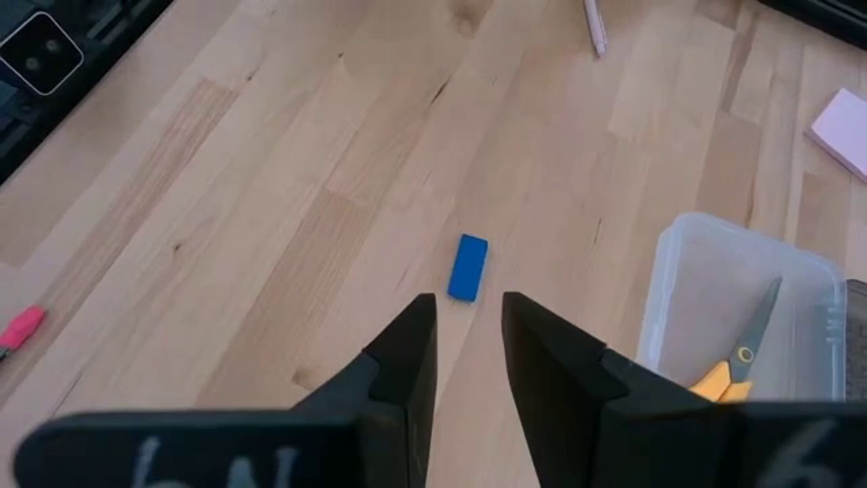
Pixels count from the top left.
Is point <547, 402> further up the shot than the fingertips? no
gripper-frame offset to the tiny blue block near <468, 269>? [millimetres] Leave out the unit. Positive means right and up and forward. [+15, -75, +197]
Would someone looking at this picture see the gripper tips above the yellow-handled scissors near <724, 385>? yes
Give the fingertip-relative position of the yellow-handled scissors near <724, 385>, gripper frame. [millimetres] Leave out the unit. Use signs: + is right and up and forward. [+201, -152, +161]
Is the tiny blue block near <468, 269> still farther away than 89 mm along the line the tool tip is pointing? yes
